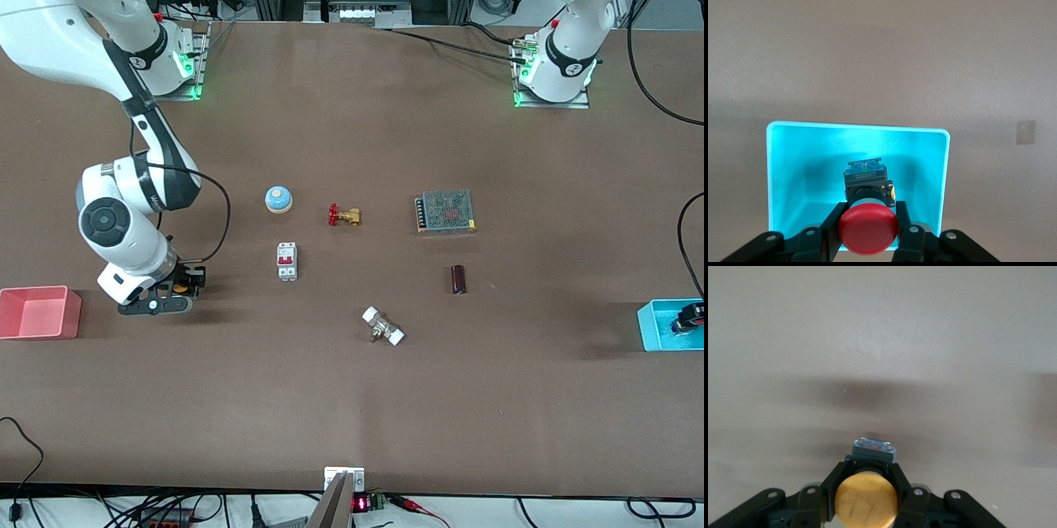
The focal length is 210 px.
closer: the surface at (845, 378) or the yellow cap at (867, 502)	yellow cap at (867, 502)
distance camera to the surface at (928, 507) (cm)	10.3
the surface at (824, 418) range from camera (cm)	23.0
